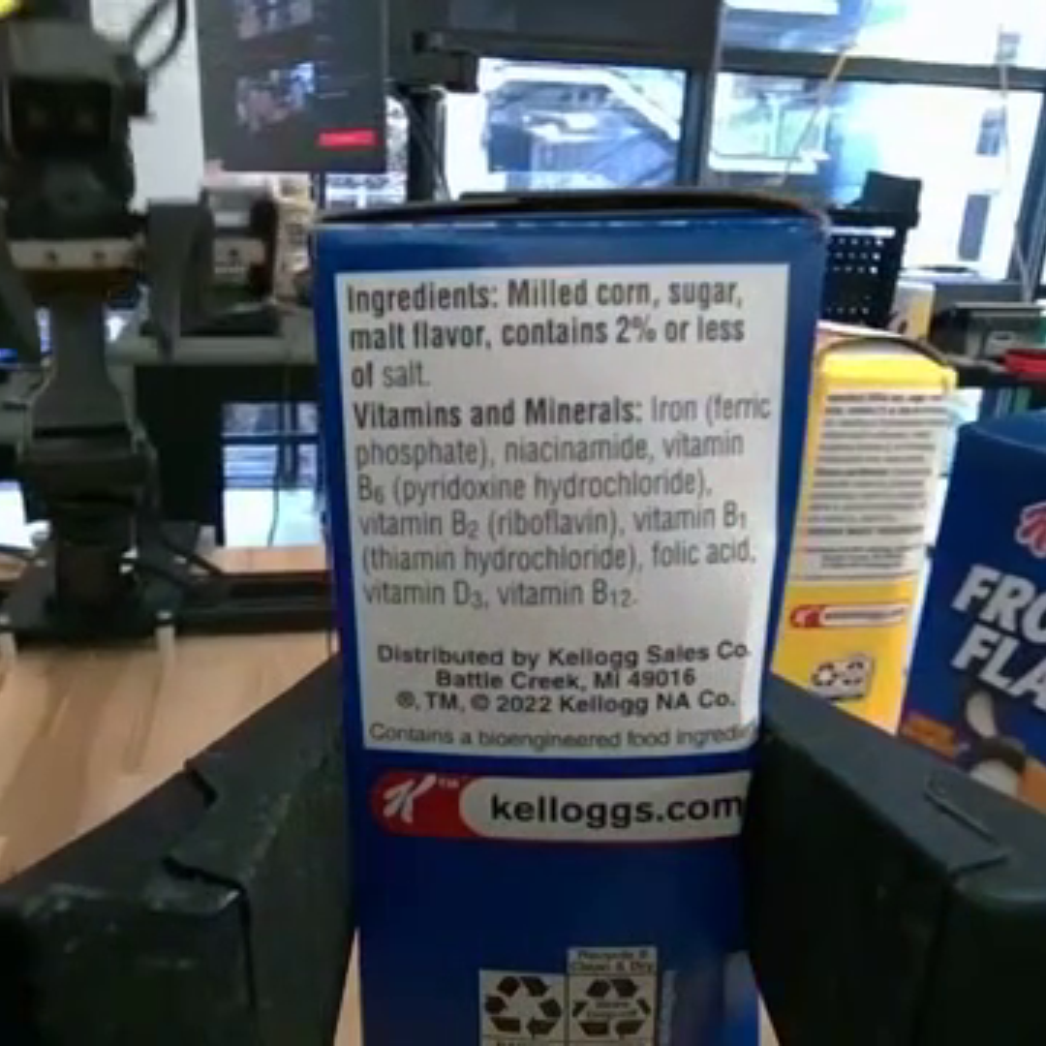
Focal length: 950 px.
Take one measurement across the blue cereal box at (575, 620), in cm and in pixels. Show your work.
Actual size ~ 3.6 cm
Endpoints: (341, 620), (771, 620)
Size in pixels = 771 - 341 = 430 px
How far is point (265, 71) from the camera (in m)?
1.195
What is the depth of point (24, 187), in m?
0.404
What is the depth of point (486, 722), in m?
0.082
